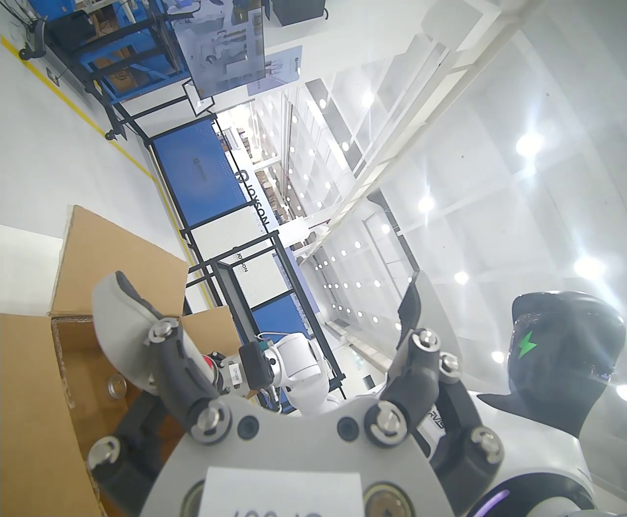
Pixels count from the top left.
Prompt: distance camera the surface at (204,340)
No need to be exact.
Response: 52 cm

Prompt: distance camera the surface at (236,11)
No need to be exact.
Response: 178 cm

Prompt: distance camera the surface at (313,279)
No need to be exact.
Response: 645 cm

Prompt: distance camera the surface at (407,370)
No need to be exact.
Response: 7 cm

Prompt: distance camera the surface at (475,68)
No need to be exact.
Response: 376 cm

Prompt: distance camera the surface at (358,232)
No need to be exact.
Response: 629 cm

